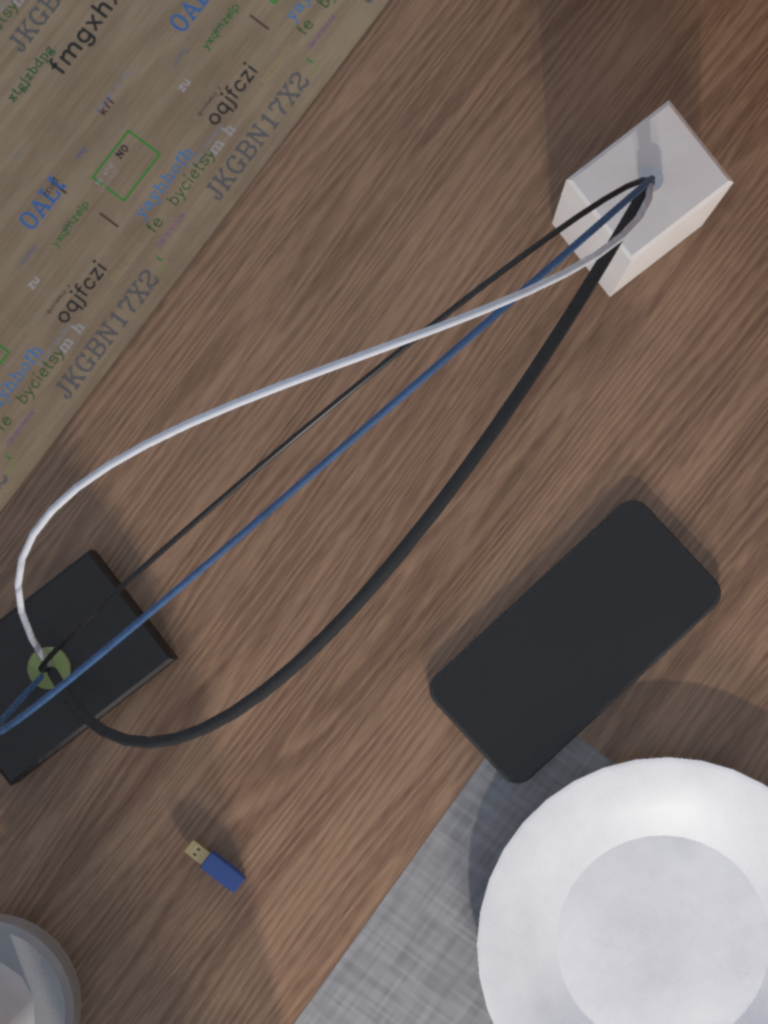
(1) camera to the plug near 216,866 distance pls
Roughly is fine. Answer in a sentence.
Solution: The z-distance from the camera to the plug near 216,866 is 1.3 meters.
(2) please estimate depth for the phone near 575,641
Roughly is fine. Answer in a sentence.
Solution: Seen from the camera, the phone near 575,641 lies at a depth of 1.3 meters.
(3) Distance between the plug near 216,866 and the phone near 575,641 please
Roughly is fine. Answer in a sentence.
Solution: A straight line from the plug near 216,866 to the phone near 575,641 would be 0.2 meters long.
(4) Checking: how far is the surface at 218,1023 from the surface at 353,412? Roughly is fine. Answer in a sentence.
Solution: The straight-line distance between the surface at 218,1023 and the surface at 353,412 is 0.3 meters.
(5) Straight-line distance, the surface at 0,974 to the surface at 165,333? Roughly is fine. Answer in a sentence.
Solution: The vector from the surface at 0,974 to the surface at 165,333 has a length of 0.4 meters.
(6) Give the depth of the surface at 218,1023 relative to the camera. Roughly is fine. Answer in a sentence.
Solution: From the viewpoint of this photo, the surface at 218,1023 is 1.3 meters away.
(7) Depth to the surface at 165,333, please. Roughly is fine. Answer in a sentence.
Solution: The distance between the lens and the surface at 165,333 is 1.3 meters.
